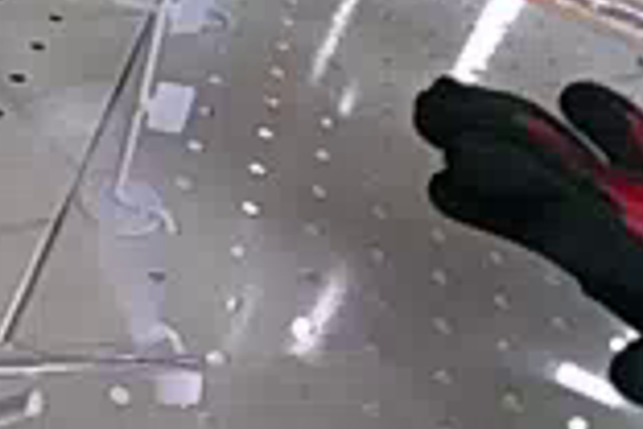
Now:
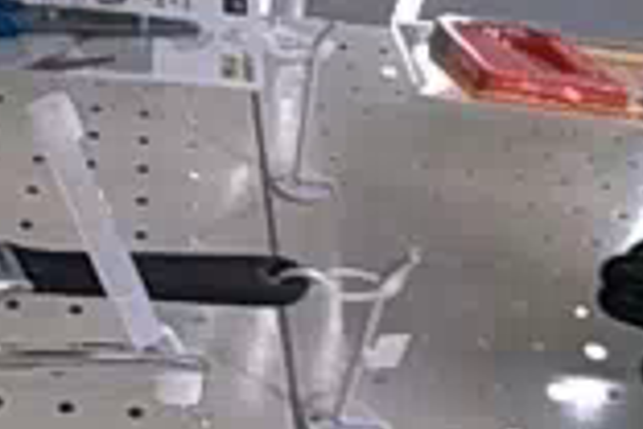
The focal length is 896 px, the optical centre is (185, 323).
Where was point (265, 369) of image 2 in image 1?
[63, 137]
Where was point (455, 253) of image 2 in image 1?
[329, 114]
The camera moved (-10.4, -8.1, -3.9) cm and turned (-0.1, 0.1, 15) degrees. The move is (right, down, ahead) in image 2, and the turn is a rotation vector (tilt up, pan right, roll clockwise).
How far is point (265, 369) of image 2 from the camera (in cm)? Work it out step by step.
In image 1: (63, 137)
Lens distortion: small
Corrected for the turn = (63, 137) rotated by (0.1, -0.1, -15) degrees = (17, 173)
Parallax in x = 17 - 265 = -248 px
Pixels from centre = 17 - 185 = -168 px
Depth = (focal length * move right - pixels from centre * move ahead) / parallax = (896 * (-10.4) - (-168) * (-3.9)) / (-248) = (-9318.4 - 655.2) / (-248) = -9973.6 / (-248) = 40.2 cm
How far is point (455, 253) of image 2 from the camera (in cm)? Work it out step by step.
In image 1: (329, 114)
Lens distortion: small
Corrected for the turn = (329, 114) rotated by (0.1, -0.1, -15) degrees = (268, 82)
Parallax in x = 268 - 455 = -187 px
Pixels from centre = 268 - 185 = 83 px
Depth = (focal length * move right - pixels from centre * move ahead) / parallax = (896 * (-10.4) - 83 * (-3.9)) / (-187) = (-9318.4 - (-323.7)) / (-187) = -8994.7 / (-187) = 48.1 cm
